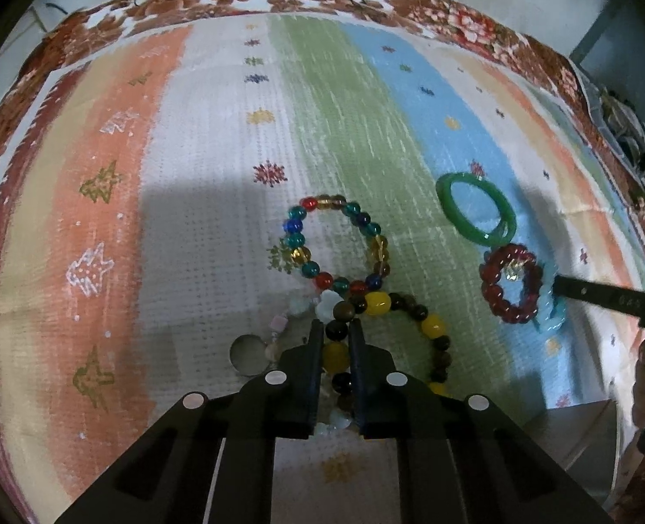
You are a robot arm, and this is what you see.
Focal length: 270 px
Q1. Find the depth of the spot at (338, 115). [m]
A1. Depth: 0.20 m.

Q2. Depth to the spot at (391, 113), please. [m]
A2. 0.22 m.

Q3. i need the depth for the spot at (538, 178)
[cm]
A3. Depth: 24 cm.

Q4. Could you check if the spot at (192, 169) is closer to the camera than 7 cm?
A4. no

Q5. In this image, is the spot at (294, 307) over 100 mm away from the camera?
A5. yes

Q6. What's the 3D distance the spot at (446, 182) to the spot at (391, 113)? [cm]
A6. About 9 cm, straight-line.

